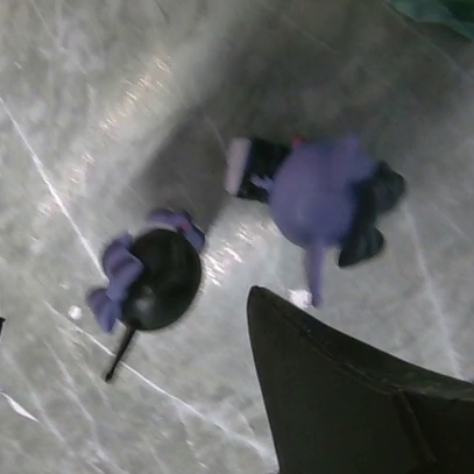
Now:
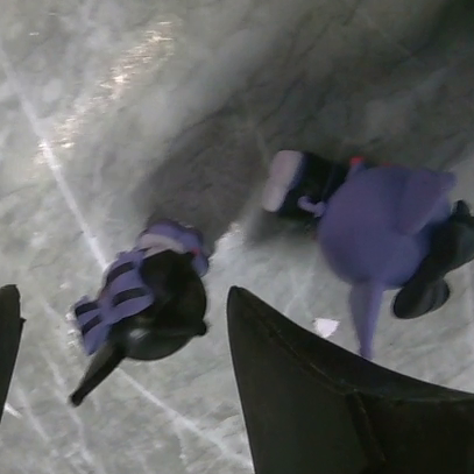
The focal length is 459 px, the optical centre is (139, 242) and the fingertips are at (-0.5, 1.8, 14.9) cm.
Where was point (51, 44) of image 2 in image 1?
[33, 72]
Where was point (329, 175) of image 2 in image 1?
[272, 154]
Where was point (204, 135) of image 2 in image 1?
[169, 135]
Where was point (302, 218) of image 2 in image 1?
[259, 197]
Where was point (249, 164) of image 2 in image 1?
[210, 156]
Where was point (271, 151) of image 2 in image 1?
[226, 142]
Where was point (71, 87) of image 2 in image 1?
[53, 107]
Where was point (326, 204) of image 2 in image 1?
[273, 178]
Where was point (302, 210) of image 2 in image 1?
[254, 186]
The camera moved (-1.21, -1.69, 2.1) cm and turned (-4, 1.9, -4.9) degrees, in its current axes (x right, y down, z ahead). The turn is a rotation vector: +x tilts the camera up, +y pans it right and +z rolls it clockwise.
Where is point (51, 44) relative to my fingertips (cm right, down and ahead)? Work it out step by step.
Match in image 1: (33, 72)
Lens distortion: small
Corrected for the turn = (33, 72) rotated by (4, -1.9, 4.9) degrees = (30, 23)
Parallax in x = 30 - 51 = -21 px
Pixels from centre = 30 - 139 = -109 px
Depth = (focal length * move right - pixels from centre * move ahead) / parallax = (459 * (-1.21) - (-109) * 2.1) / (-21) = (-555.39 - (-228.9)) / (-21) = -326.49 / (-21) = 15.5 cm
Right of the camera = (x - centre x) * depth / focal length = (51 - 139) * 15.5 / 459 = -3.0 cm
Down from the camera = (y - centre y) * depth / focal length = (44 - 242) * 15.5 / 459 = -6.7 cm
Offset = (right, down, depth) - fingertips = (-3.0, -6.7, 15.5) - (-0.5, 1.8, 14.9) = (-2.5, -8.5, 0.6) cm
Between the fingers? no
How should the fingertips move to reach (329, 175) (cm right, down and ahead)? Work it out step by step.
Match in image 1: (272, 154)
Lens distortion: small
Corrected for the turn = (272, 154) rotated by (4, -1.9, 4.9) degrees = (266, 132)
Parallax in x = 266 - 329 = -63 px
Pixels from centre = 266 - 139 = 127 px
Depth = (focal length * move right - pixels from centre * move ahead) / parallax = (459 * (-1.21) - 127 * 2.1) / (-63) = (-555.39 - 266.7) / (-63) = -822.09 / (-63) = 13.0 cm
Right of the camera = (x - centre x) * depth / focal length = (329 - 139) * 13.0 / 459 = 5.4 cm
Down from the camera = (y - centre y) * depth / focal length = (175 - 242) * 13.0 / 459 = -1.9 cm
Offset = (right, down, depth) - fingertips = (5.4, -1.9, 13.0) - (-0.5, 1.8, 14.9) = (5.9, -3.7, -1.9) cm
Between the fingers? no
